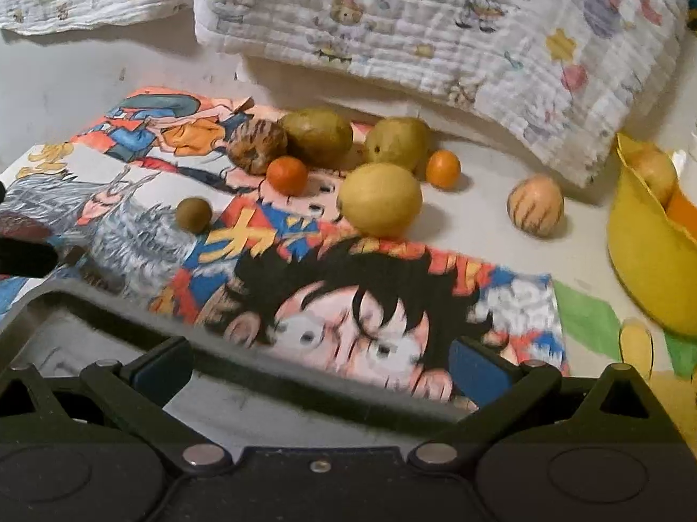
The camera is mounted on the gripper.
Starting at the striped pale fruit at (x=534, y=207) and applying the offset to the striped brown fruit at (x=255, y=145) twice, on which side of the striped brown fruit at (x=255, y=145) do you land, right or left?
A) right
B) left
B)
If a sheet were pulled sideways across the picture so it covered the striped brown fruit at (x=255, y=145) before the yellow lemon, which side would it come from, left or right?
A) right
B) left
B)
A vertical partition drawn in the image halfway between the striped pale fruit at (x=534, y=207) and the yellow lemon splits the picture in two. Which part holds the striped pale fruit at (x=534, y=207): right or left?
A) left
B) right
B)
